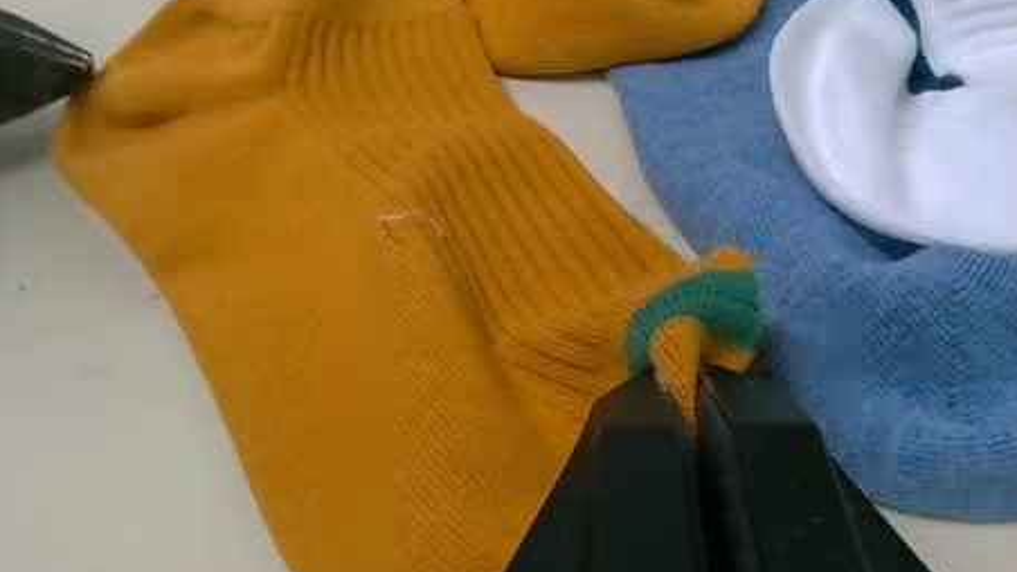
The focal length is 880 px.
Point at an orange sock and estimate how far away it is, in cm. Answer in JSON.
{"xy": [408, 291], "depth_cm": 13.5}
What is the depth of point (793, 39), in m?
0.16
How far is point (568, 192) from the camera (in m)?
0.15
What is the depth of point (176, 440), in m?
0.13
